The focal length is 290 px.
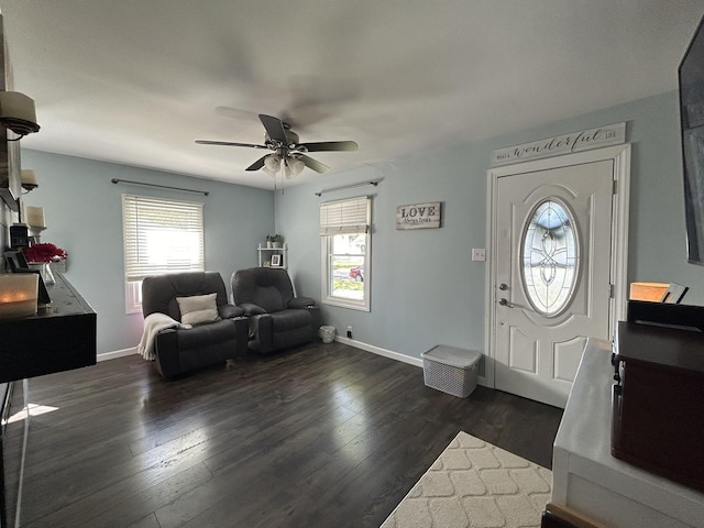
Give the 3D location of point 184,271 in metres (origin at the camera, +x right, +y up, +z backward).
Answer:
(-2.47, -0.11, -4.23)

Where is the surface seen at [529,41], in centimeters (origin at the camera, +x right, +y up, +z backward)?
(93, 116, -150)

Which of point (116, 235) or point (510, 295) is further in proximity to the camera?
point (116, 235)

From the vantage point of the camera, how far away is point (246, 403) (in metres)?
2.58

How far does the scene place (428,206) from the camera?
10.7 ft

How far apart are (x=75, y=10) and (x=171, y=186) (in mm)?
2981

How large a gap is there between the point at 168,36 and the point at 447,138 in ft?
7.60

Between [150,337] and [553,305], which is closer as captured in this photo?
[553,305]

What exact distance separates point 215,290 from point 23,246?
244 cm

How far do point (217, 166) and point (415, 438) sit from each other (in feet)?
12.3

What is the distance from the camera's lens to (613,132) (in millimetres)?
2191

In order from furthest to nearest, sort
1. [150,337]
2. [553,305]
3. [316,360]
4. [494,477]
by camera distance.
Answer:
[316,360], [150,337], [553,305], [494,477]

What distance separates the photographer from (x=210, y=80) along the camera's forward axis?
1845 mm

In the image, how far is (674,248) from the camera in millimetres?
2006

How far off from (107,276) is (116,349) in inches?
36.2

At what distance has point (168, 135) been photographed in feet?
8.98

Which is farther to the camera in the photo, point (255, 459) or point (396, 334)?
point (396, 334)

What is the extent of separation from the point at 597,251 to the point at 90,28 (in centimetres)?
353

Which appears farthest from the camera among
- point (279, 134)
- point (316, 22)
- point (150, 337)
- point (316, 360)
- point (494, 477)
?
point (316, 360)

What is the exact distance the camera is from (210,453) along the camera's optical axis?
1941mm

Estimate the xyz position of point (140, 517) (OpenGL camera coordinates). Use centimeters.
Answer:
(-109, -130, -148)

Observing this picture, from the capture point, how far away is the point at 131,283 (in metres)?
3.76

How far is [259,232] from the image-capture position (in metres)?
5.05
